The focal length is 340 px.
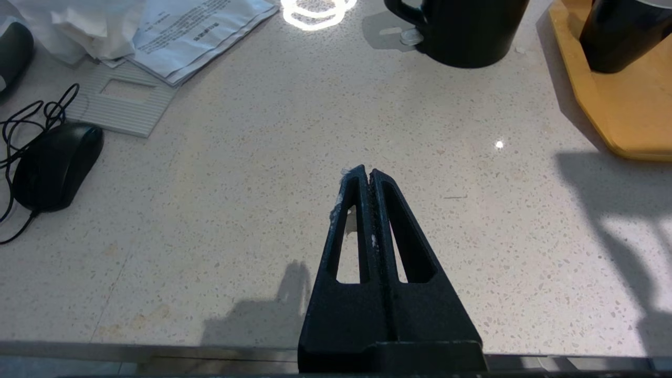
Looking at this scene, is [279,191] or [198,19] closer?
[279,191]

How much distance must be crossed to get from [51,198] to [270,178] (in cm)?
23.3

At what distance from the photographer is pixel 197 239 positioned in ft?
1.152

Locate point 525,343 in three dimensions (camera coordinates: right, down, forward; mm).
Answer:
(167, 135, 299)

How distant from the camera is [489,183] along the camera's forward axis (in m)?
0.379

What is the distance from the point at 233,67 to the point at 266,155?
0.533 ft

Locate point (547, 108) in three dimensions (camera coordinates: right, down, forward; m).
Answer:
(0.269, -0.106, 0.431)

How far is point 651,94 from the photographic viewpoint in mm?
432

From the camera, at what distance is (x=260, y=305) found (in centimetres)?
31.9

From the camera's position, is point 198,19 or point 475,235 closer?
point 475,235

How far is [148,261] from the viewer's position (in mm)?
340

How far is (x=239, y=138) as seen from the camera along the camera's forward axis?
41.2cm

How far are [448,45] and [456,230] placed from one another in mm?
252

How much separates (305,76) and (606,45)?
382 millimetres

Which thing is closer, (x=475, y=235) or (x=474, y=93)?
(x=475, y=235)

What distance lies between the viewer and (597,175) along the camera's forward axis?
1.253 ft

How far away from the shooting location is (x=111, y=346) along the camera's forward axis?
0.998 ft

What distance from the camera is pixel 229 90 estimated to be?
451 mm

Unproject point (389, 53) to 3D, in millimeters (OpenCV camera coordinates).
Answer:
(75, -198, 485)

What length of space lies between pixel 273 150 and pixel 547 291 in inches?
12.66

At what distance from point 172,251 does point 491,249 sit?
32.3cm
